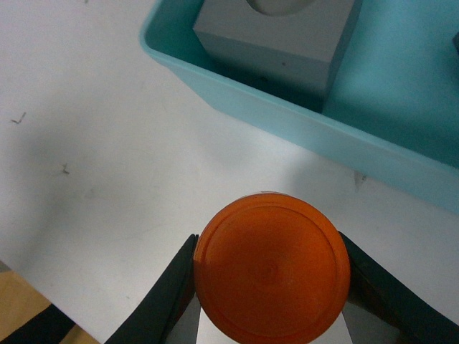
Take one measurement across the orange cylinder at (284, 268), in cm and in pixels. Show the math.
Physical size: about 4.5 cm
Endpoints: (193, 268), (349, 268)
Size in pixels = 349 - 193 = 156 px
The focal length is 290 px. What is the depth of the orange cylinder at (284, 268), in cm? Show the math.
Distance from the camera = focal length * physical size / size in pixels = 290 * 4.5 / 156 = 8.4 cm
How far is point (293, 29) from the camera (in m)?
0.167
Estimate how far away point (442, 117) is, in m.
0.218
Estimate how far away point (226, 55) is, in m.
0.199
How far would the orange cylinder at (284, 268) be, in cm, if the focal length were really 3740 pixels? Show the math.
Distance from the camera = focal length * physical size / size in pixels = 3740 * 4.5 / 156 = 107.9 cm
